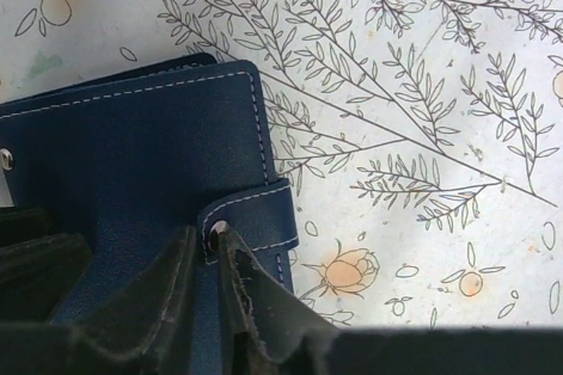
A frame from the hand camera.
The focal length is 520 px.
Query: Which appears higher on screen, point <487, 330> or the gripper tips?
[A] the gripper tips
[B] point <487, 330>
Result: A
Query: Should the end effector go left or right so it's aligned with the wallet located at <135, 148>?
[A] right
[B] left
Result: B
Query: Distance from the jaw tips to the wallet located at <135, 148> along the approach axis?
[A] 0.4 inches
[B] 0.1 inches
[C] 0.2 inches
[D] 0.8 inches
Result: D
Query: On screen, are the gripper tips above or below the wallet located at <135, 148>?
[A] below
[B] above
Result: A
